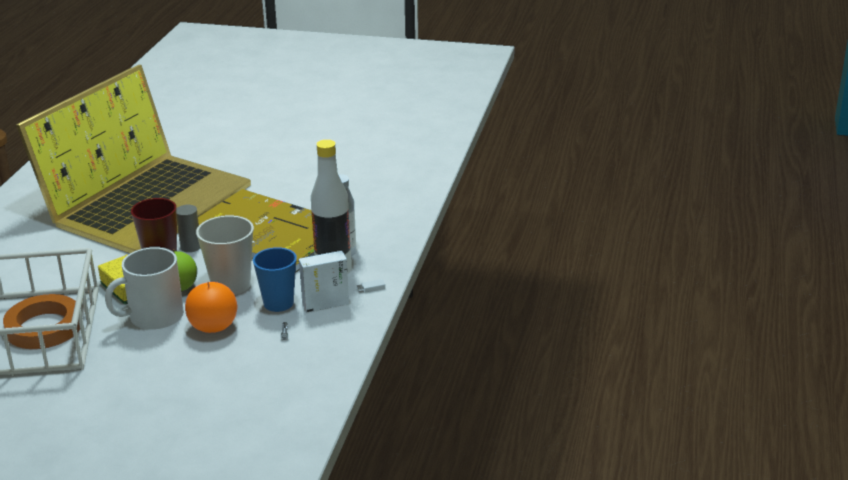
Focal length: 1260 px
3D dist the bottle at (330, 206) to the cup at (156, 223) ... 0.29m
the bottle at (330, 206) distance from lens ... 1.99m
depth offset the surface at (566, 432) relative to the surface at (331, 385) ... 1.11m
